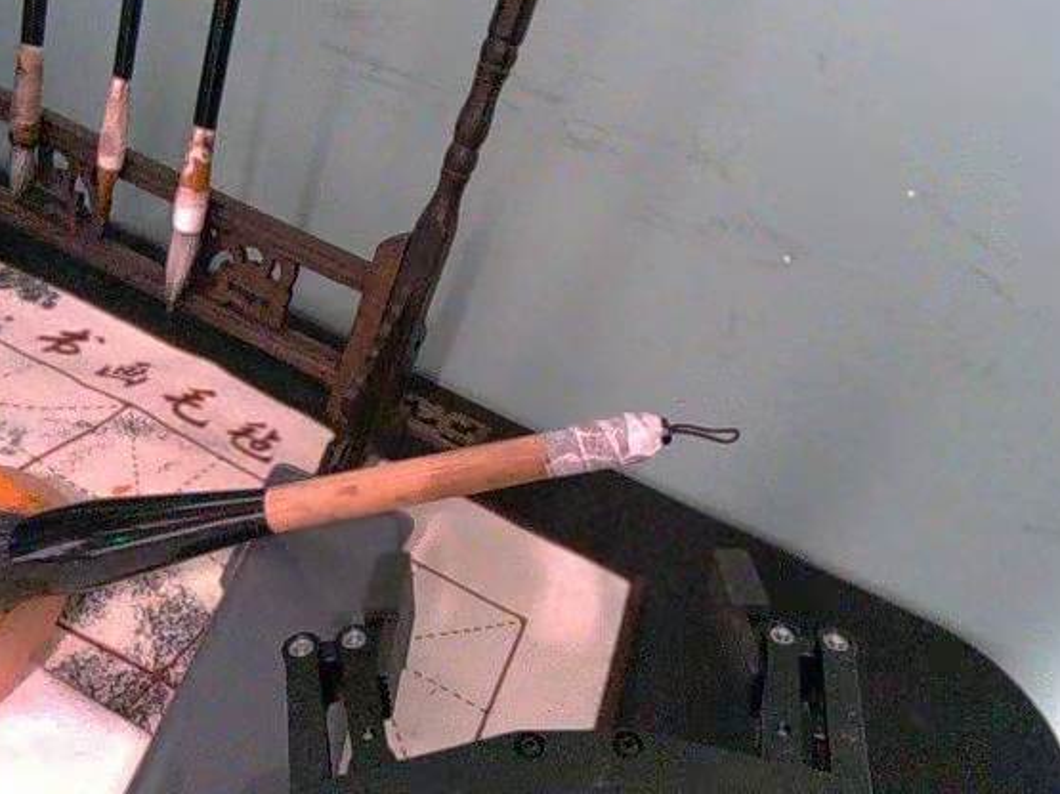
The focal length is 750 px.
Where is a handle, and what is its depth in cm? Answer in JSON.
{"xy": [623, 439], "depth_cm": 20.9}
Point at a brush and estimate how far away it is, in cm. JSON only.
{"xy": [191, 203], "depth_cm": 30.4}
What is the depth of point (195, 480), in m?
0.319
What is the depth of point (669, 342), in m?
0.418
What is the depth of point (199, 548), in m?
0.213
